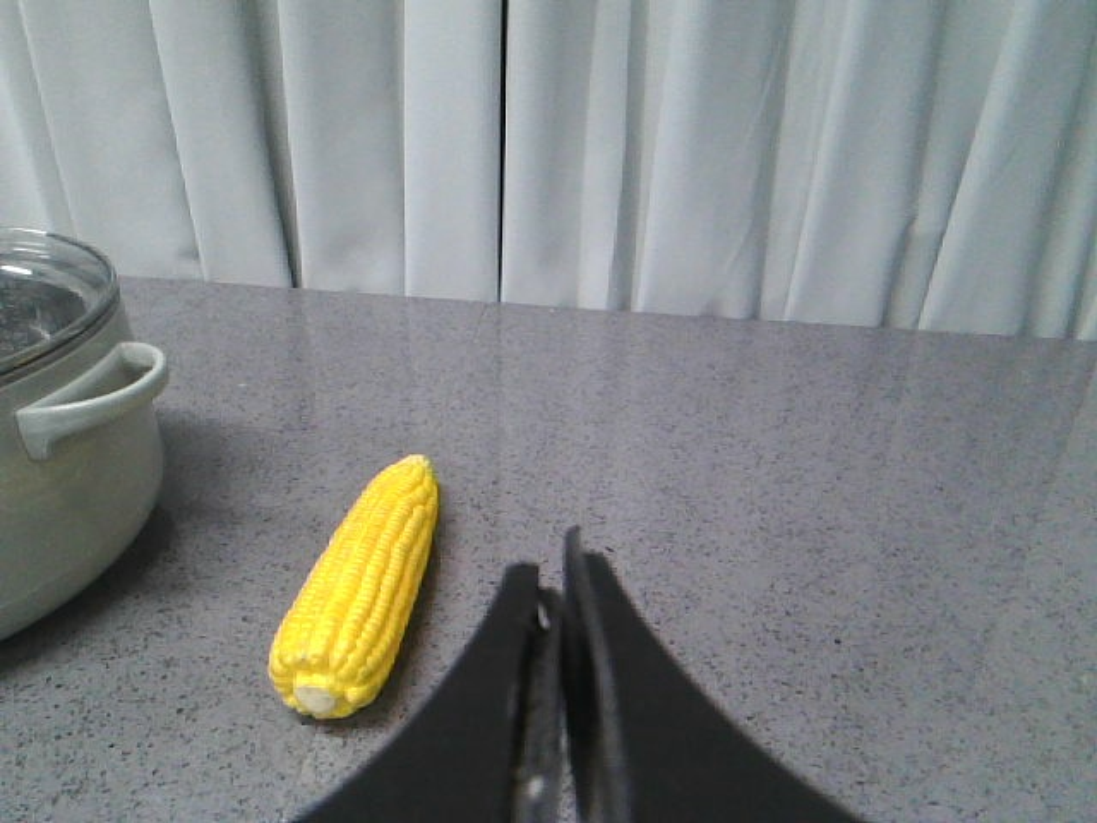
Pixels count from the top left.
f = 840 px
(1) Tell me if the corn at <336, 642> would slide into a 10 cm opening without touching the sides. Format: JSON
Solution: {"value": true}
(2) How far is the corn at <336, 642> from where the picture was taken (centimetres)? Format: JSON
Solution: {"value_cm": 35.1}
